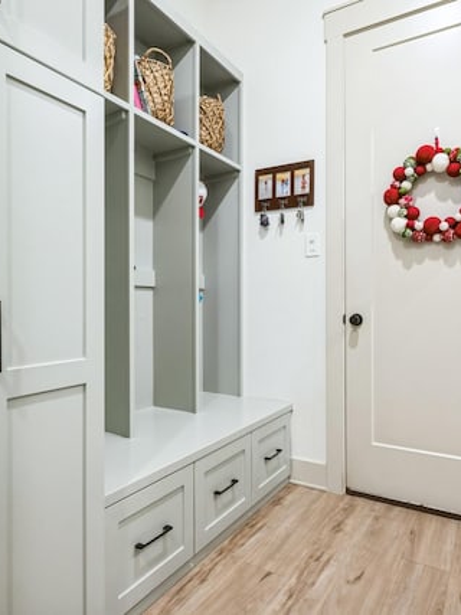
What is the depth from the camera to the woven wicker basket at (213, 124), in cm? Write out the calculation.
Edges: (216, 94), (216, 152)
Real span across the view ~ 29.5 cm
Span in the image = 152 - 94 = 58 px
Focal length ~ 440 px
Depth = focal length * real span / span in the image = 440 * 29.5 / 58 = 223.8 cm
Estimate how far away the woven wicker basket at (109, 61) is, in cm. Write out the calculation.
Edges: (110, 25), (108, 92)
Real span across the view ~ 25.2 cm
Span in the image = sqrt((110 - 108)**2 + (92 - 25)**2) = 67 px
Depth = focal length * real span / span in the image = 440 * 25.2 / 67 = 165.5 cm
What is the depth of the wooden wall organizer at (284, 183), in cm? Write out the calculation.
Edges: (254, 186), (314, 186)
Real span across the view ~ 31.3 cm
Span in the image = 314 - 254 = 60 px
Depth = focal length * real span / span in the image = 440 * 31.3 / 60 = 229.5 cm
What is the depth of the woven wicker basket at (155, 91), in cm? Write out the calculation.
Edges: (151, 47), (169, 125)
Real span across the view ~ 35.5 cm
Span in the image = sqrt((169 - 151)**2 + (125 - 47)**2) = 80 px
Depth = focal length * real span / span in the image = 440 * 35.5 / 80 = 195.2 cm
